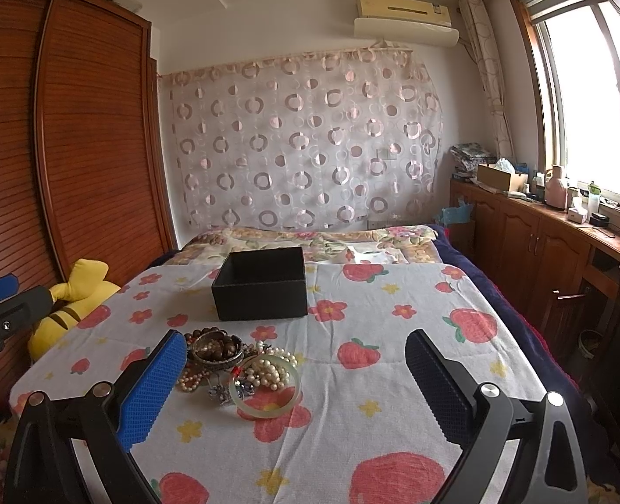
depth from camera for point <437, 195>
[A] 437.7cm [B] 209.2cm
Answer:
B
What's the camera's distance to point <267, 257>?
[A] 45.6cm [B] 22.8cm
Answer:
A
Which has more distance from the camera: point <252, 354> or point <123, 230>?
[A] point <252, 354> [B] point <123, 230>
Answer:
B
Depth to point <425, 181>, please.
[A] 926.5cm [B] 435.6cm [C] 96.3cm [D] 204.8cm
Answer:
D
